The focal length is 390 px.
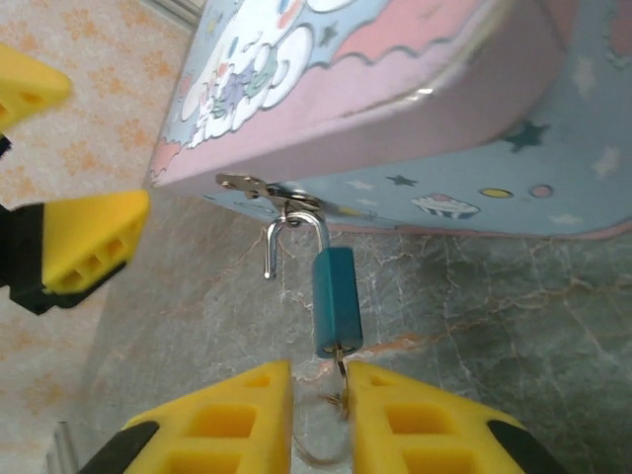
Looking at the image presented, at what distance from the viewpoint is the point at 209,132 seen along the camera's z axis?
4.78 inches

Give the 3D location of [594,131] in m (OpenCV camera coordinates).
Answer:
(0.046, -0.017, 0.064)

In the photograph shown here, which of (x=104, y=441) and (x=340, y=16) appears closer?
(x=340, y=16)

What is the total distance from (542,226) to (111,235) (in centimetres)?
18.9

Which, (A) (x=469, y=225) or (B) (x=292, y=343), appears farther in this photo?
(B) (x=292, y=343)

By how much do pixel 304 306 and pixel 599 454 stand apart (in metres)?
0.120

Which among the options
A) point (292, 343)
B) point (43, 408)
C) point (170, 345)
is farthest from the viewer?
point (43, 408)

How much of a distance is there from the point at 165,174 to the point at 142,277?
32.3 cm

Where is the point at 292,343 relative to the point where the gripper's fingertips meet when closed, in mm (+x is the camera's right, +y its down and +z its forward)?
(-13, 16, 87)

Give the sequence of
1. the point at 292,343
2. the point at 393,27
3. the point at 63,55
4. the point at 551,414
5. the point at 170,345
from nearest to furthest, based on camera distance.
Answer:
the point at 393,27 < the point at 551,414 < the point at 292,343 < the point at 170,345 < the point at 63,55

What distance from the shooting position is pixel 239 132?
3.96 inches

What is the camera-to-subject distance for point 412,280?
5.38 inches

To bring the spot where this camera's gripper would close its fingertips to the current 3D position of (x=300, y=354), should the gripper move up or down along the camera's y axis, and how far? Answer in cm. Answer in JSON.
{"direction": "down", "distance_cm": 1.9}

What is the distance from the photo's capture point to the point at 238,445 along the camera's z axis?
0.059 meters

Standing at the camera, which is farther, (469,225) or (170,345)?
(170,345)

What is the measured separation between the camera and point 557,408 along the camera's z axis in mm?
91

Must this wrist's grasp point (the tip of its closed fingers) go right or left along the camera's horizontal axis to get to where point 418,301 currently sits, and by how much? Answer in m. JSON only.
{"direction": "right", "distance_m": 0.033}

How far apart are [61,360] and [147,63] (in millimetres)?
518

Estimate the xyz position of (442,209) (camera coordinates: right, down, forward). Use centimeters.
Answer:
(3.3, -0.6, 10.2)

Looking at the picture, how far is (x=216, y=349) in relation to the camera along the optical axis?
0.782 ft

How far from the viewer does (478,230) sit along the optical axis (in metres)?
0.116

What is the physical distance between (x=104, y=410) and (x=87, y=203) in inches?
11.70

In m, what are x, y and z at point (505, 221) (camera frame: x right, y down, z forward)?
(0.049, -0.003, 0.101)

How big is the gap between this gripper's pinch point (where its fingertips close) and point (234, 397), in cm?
2.7

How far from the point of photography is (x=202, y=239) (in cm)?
31.7

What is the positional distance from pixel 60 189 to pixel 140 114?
7.28 inches

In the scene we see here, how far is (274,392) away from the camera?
0.074 meters
